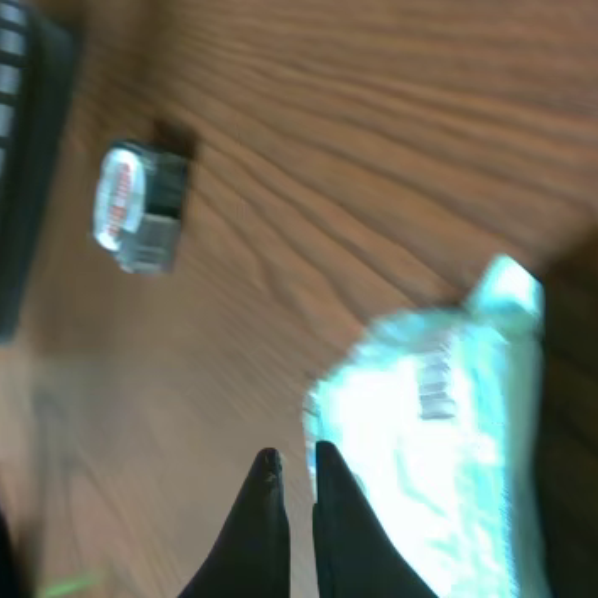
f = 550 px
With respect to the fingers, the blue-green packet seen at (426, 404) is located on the right.
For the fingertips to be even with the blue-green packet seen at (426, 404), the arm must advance 3.6cm.
